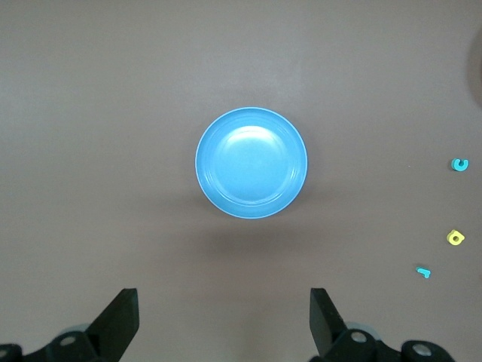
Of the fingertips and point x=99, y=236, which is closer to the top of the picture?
point x=99, y=236
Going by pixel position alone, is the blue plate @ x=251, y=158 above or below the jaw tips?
above
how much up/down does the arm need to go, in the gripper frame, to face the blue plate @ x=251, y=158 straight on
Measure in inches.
3.0 up
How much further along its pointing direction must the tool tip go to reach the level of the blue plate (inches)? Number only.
14.8
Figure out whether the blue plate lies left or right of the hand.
right
